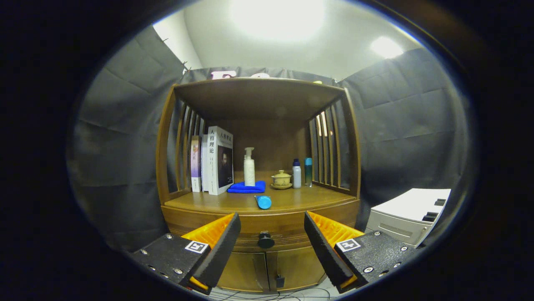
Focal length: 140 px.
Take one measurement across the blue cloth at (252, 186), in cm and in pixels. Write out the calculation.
Physical size ≈ 13.0 cm
Endpoints: (230, 186), (265, 186)
Size in the image = 265 - 230 = 35 px
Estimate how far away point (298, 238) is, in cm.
28.3
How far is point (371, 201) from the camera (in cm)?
89.9
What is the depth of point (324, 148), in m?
0.54
